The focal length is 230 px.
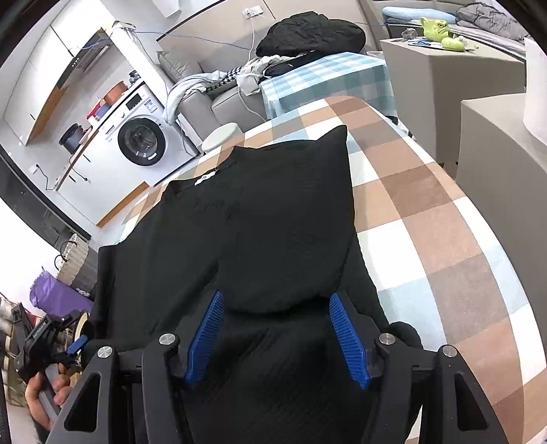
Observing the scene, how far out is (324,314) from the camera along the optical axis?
17.4cm

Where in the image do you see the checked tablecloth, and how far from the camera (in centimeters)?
[431,243], 17.6 centimeters

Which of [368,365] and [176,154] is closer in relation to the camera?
[368,365]

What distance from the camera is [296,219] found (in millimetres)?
260

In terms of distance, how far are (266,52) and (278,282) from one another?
5.555ft

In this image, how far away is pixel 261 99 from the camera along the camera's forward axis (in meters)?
1.50

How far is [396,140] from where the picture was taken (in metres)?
0.28

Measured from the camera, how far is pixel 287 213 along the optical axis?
27.3 cm

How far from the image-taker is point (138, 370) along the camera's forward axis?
0.06 metres

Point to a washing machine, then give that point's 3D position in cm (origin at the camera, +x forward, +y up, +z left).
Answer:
(140, 140), at (186.5, 84.8, 132.7)

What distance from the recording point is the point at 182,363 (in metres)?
0.06

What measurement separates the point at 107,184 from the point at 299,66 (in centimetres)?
231.0

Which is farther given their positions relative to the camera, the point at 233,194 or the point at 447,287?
the point at 233,194

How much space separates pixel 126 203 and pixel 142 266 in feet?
8.66

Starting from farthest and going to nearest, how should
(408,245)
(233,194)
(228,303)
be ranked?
(233,194)
(228,303)
(408,245)

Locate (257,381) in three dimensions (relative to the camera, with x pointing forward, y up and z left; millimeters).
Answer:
(145, -126, 13)

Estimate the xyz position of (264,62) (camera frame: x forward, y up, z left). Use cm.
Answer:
(126.5, 110.8, 6.5)

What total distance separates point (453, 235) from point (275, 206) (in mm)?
215

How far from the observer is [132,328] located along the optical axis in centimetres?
27.3
